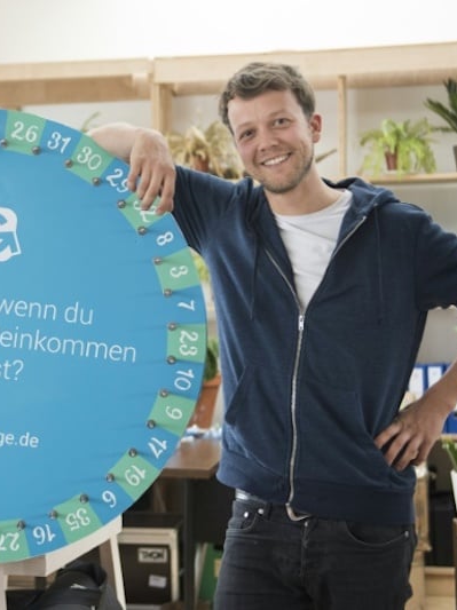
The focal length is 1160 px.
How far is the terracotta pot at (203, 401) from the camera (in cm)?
548.0
